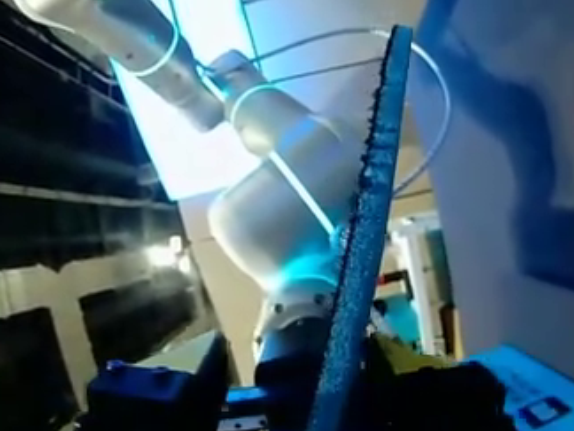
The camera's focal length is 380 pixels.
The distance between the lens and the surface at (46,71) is 364 centimetres.
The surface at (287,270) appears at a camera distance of 36 centimetres.
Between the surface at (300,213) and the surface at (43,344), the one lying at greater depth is the surface at (43,344).
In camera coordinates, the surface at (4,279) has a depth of 284 centimetres.
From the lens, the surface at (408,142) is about 208 centimetres away.
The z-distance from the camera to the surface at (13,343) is 276 centimetres.
